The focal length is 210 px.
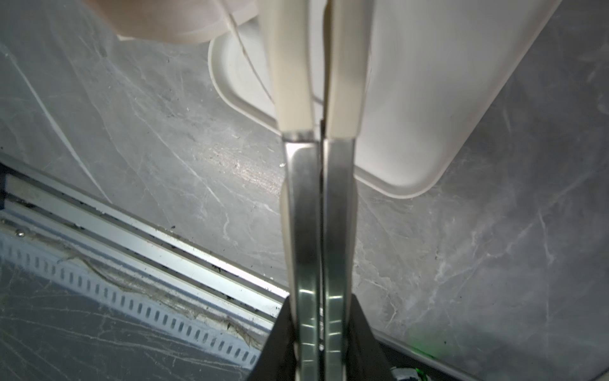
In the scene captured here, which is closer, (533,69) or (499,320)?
(533,69)

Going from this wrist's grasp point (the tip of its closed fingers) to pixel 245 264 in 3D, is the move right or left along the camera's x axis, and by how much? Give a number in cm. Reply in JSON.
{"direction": "left", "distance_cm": 8.3}

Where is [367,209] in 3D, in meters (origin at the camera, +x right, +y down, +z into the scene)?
(0.050, 0.024, 0.216)

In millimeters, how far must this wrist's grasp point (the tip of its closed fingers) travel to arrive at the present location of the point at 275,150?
144

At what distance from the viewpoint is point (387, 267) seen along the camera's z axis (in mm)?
232

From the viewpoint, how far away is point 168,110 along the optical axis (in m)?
0.20

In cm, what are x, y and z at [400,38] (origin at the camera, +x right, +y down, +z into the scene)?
(6.5, -11.0, 17.2)

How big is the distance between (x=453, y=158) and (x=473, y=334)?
8.12 inches

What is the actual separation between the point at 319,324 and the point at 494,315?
278 mm

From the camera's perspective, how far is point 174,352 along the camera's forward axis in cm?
27.9

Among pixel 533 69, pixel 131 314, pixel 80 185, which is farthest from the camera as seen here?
pixel 131 314

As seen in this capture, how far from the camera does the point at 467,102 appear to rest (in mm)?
181

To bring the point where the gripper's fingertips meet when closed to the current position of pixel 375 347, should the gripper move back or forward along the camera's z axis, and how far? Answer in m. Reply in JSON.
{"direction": "back", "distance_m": 0.034}

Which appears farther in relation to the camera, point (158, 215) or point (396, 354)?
point (396, 354)

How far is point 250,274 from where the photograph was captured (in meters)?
0.25

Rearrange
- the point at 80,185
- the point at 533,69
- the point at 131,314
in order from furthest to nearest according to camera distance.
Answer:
1. the point at 131,314
2. the point at 80,185
3. the point at 533,69

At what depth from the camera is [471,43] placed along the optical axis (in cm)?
17.0

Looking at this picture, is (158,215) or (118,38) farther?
(158,215)

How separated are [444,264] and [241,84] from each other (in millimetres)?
262

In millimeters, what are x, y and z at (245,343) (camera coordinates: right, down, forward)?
(-91, 187, 267)

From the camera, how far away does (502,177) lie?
7.85 inches

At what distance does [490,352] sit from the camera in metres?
0.25

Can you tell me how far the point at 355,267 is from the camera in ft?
0.77

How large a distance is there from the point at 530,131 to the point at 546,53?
5.8cm

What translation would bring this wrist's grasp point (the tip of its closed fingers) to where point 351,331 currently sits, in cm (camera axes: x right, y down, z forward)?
(1.1, -0.7, -2.7)

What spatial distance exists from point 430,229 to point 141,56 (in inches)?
12.34

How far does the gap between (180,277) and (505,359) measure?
15.67 inches
